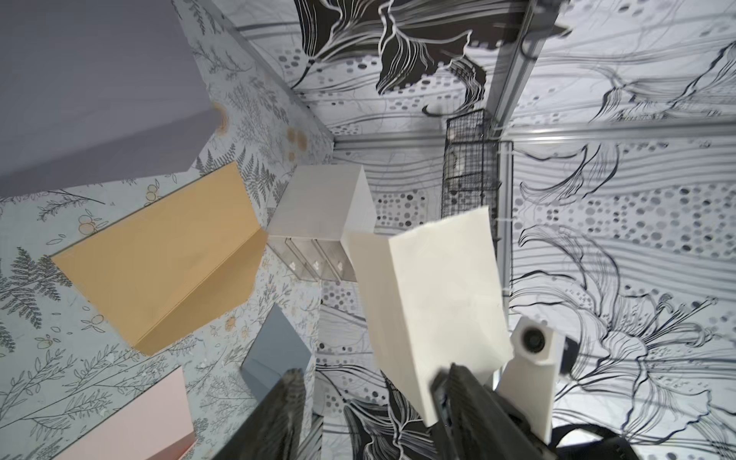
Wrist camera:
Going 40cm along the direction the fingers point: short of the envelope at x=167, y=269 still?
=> No
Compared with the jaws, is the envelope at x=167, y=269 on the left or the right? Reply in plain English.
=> Relative to the end effector, the envelope at x=167, y=269 falls on the left.
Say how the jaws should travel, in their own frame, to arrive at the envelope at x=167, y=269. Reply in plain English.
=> The fingertips will meet the envelope at x=167, y=269 after a gripper-frame move of 23.7cm to the left, 8.3cm down and 18.6cm forward.
